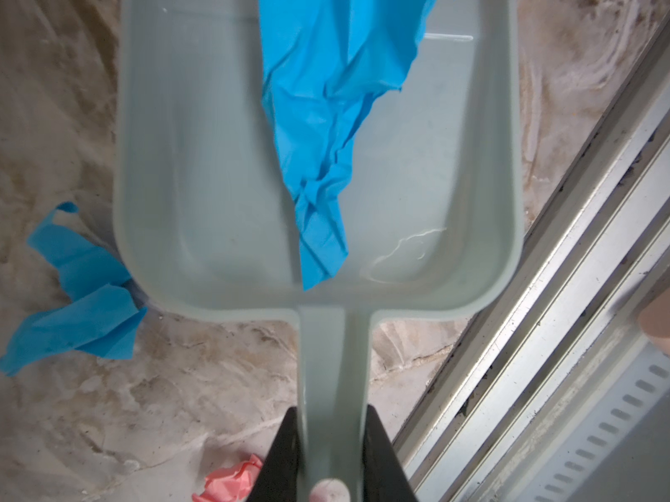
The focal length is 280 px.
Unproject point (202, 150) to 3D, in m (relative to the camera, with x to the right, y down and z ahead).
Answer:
(-0.046, -0.032, 0.097)

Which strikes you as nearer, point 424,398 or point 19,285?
point 19,285

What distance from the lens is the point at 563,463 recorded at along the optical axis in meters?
0.187

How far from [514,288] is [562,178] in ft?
0.178

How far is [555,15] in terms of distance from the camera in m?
0.119

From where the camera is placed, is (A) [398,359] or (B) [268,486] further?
(A) [398,359]

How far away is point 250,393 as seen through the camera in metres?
0.150

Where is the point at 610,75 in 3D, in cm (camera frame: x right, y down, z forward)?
(11.7, -6.9, 12.7)

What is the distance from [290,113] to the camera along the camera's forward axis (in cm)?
8.9

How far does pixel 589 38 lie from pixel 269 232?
0.150 meters

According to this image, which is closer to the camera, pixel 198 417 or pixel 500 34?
pixel 500 34

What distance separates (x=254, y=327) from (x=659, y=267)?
8.47 inches

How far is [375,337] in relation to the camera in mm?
149

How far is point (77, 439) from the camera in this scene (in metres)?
0.146

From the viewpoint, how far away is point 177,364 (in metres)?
0.141

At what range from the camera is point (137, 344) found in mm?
136

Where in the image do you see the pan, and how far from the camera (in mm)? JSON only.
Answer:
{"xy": [213, 174], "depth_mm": 98}

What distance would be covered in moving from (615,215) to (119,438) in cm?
28.4
